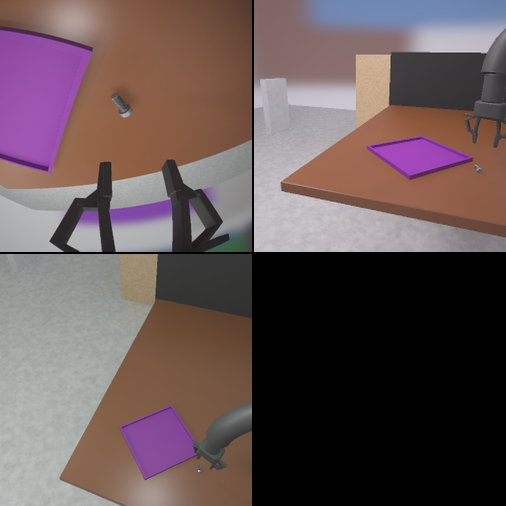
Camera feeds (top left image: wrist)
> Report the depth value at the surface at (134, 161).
Approximately 28.9 cm
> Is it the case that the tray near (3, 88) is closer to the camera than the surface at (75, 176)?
Yep
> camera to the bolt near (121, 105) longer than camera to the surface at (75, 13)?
Yep
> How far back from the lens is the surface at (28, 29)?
Approximately 9.8 cm
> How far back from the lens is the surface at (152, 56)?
Approximately 14.3 cm
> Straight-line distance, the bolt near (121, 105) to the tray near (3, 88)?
Approximately 14.5 cm
